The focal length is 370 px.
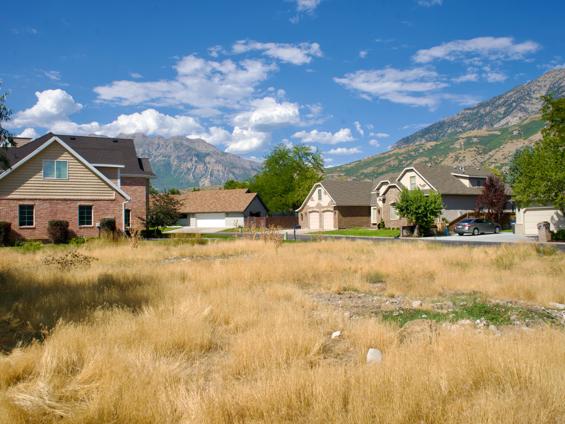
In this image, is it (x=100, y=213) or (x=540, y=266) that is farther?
(x=100, y=213)

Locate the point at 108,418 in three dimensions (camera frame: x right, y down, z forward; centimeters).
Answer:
(-171, 202, 362)

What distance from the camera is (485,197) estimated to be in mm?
40713

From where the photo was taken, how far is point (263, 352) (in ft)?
16.5

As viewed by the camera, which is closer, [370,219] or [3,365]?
[3,365]

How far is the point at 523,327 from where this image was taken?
6.10 metres

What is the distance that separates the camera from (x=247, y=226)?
101ft

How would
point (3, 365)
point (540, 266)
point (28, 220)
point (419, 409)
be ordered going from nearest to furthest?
point (419, 409) → point (3, 365) → point (540, 266) → point (28, 220)

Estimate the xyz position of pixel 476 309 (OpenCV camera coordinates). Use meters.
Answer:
(3.90, 1.96, 7.42)

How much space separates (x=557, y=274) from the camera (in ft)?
36.3

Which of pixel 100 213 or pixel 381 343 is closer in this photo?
pixel 381 343

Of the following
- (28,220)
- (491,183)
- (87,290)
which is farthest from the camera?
(491,183)

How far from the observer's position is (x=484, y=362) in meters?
4.33

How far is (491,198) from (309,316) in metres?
40.1

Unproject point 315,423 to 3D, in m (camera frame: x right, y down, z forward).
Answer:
(0.32, 1.99, 3.47)

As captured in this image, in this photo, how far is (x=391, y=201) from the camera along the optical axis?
44064 mm

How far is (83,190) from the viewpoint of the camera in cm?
2621

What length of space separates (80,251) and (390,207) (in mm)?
34774

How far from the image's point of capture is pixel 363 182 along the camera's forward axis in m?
53.7

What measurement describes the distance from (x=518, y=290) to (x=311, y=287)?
16.8ft

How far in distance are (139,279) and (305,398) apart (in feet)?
25.4

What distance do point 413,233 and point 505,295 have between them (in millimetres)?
25438

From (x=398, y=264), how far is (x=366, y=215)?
1444 inches
